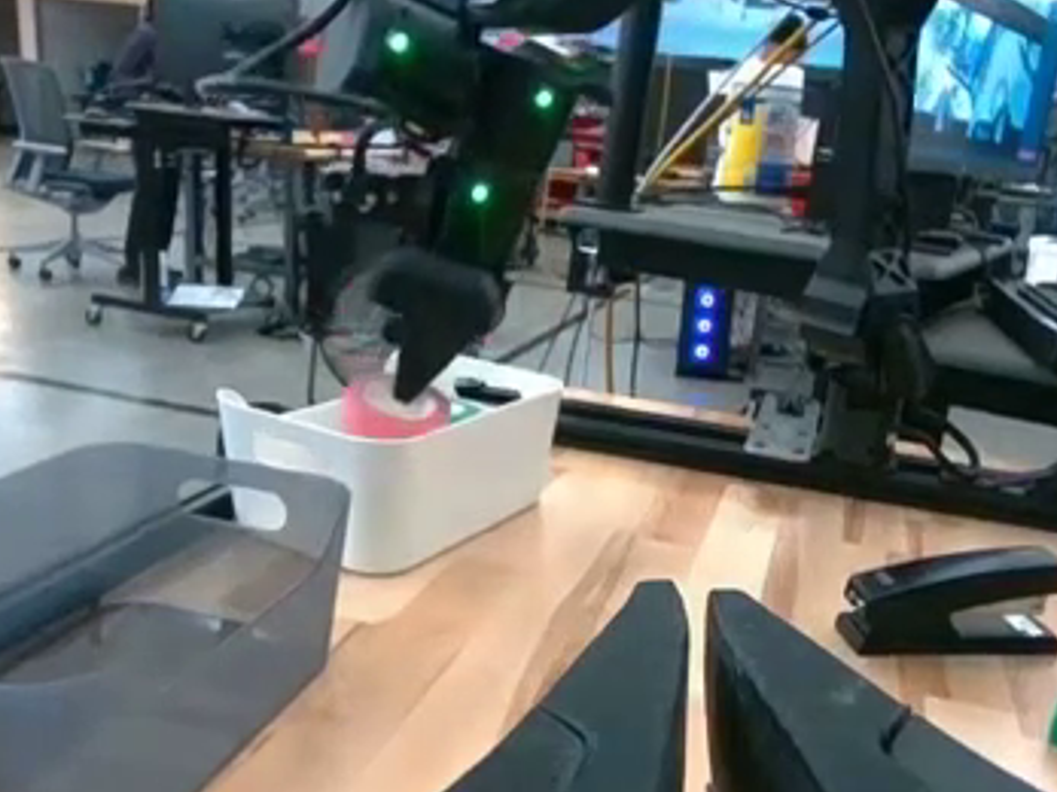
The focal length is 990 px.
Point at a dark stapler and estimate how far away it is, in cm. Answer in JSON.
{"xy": [933, 601], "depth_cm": 52.6}
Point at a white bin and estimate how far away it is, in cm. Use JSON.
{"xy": [446, 482], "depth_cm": 59.4}
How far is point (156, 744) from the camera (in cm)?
33.4
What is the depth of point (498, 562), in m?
0.60
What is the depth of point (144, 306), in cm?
418.1
